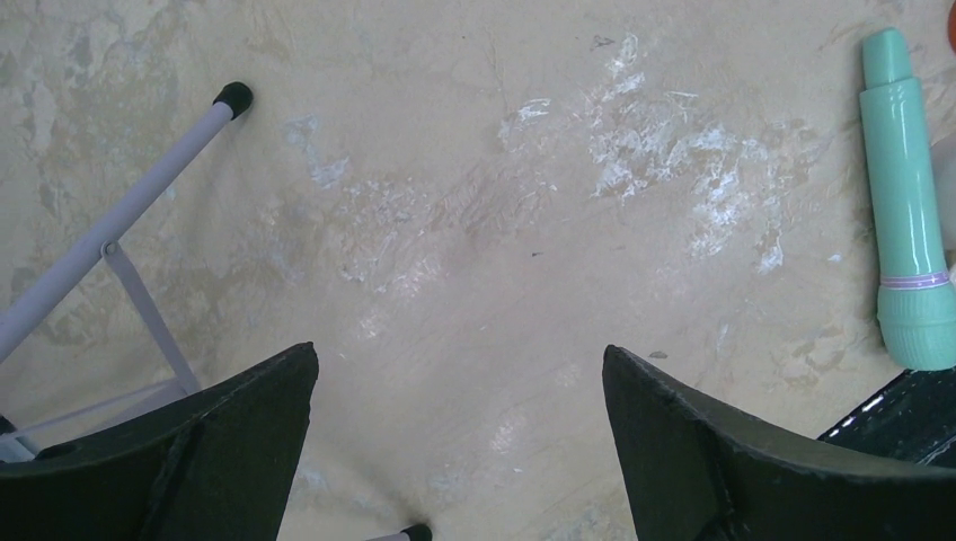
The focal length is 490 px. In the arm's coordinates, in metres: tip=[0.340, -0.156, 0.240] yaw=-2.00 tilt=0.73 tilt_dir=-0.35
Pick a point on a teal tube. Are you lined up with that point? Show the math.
Teal tube: at (918, 293)
Spot straight below the gripper: (490, 271)
Gap right in the image ≈ 0.295 m
Gap up in the image ≈ -0.007 m
Image right, in the arm's axes = (cos(yaw), sin(yaw)) = (cos(-2.00), sin(-2.00)) = (-0.416, -0.909)
Image up, in the arm's axes = (-sin(yaw), cos(yaw)) = (0.909, -0.416)
Move = gap right · image right + gap up · image up = 0.295 · (-0.416, -0.909) + (-0.007) · (0.909, -0.416) = (-0.129, -0.265) m
New position = tip + move = (0.340, -0.156) + (-0.129, -0.265) = (0.211, -0.421) m
Distance to move = √((-0.129)² + (-0.265)²) = 0.295 m
Lined up (within 0.02 m)? 0.295 ≥ 0.02, so no
